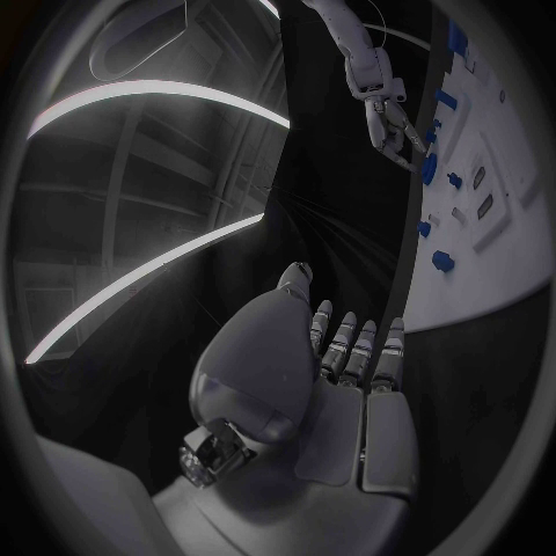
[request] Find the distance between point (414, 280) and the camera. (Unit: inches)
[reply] 7.7
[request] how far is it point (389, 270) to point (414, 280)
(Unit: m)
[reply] 0.934
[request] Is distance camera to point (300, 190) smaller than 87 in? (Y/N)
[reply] Y
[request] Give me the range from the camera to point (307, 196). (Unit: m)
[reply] 1.352
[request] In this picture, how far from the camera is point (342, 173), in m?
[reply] 1.176
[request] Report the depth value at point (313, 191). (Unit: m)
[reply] 1.323
